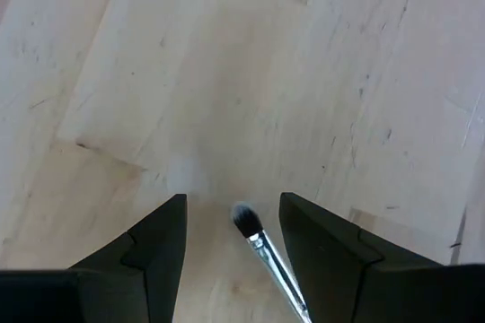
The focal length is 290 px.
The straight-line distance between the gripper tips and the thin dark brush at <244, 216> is 1.4 centimetres.
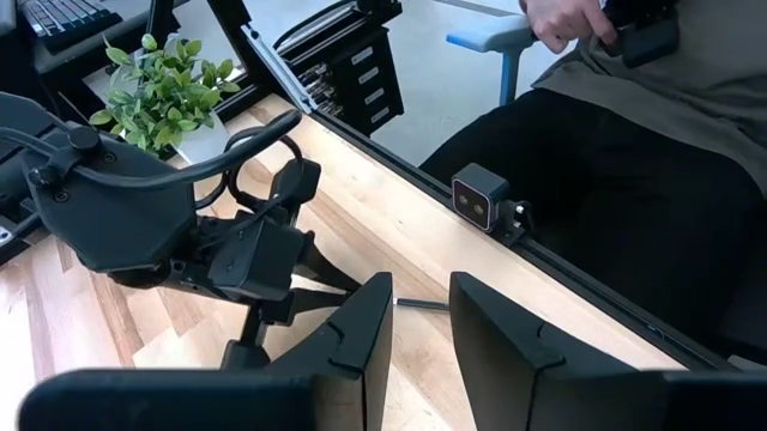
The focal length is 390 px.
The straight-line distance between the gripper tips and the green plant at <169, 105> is 43.3 centimetres.
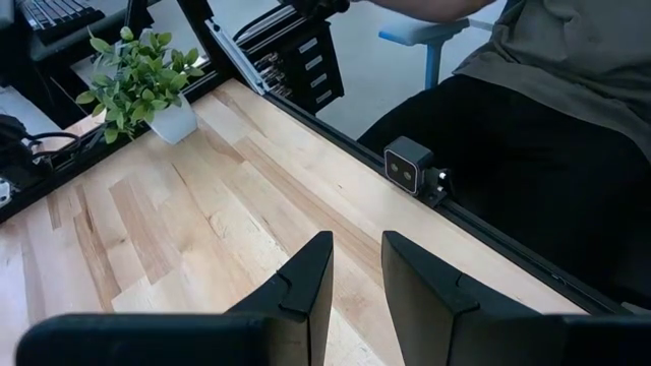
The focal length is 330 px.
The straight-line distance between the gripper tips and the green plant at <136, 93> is 44.0 centimetres.
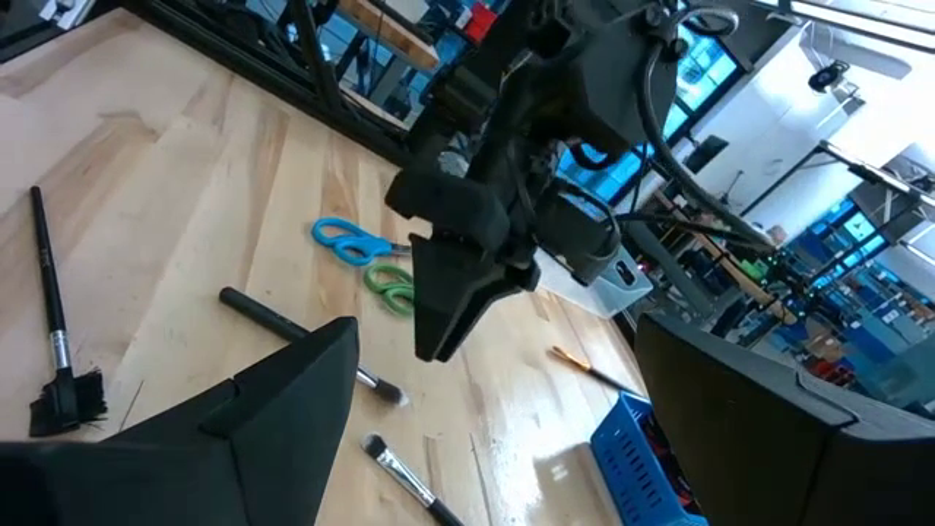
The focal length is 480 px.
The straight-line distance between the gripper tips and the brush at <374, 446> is 20.4 centimetres.
